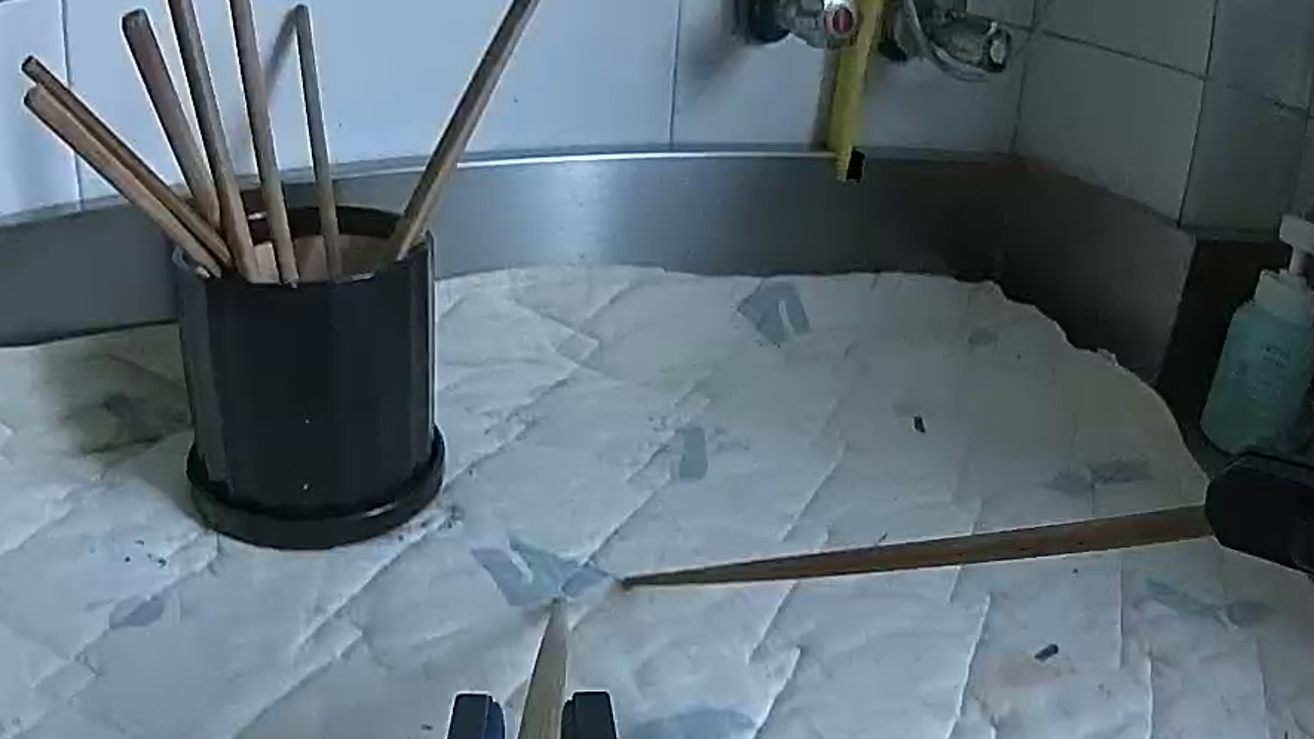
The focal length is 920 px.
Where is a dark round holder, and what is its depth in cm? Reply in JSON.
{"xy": [318, 444], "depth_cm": 33.8}
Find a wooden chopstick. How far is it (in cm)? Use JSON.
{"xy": [417, 209], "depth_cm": 30.9}
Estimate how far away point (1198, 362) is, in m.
0.519
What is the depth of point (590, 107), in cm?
47.8
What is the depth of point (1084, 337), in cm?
58.1
